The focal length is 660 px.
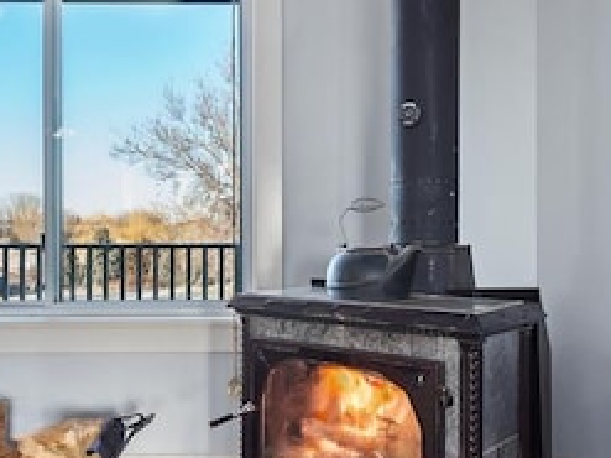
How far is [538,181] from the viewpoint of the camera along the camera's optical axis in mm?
2406

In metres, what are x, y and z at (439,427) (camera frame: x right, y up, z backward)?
(0.26, -0.40, -1.38)

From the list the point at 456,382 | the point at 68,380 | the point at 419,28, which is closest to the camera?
the point at 456,382

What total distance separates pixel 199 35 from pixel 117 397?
4.51 ft

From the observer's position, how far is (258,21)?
2.35 m

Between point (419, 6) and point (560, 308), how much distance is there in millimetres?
1091

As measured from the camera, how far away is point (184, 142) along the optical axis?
8.22 ft

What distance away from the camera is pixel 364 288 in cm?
167

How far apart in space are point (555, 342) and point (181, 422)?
4.26 ft

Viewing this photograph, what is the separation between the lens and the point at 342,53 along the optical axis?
2386 mm

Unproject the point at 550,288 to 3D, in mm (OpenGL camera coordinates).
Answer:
(816, -201, -2339)

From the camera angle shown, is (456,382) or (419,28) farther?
(419,28)

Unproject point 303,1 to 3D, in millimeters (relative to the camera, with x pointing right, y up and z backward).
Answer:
(-20, 808, -2368)

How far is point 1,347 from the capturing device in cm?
221

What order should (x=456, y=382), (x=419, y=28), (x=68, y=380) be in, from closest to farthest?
(x=456, y=382) < (x=419, y=28) < (x=68, y=380)

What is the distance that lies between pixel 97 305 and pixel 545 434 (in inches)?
63.7

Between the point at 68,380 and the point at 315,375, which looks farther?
the point at 68,380

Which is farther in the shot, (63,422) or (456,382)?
(63,422)

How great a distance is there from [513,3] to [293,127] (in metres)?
0.89

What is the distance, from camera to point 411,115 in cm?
187

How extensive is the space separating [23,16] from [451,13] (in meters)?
1.58

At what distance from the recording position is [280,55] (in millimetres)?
2347

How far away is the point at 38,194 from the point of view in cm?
244
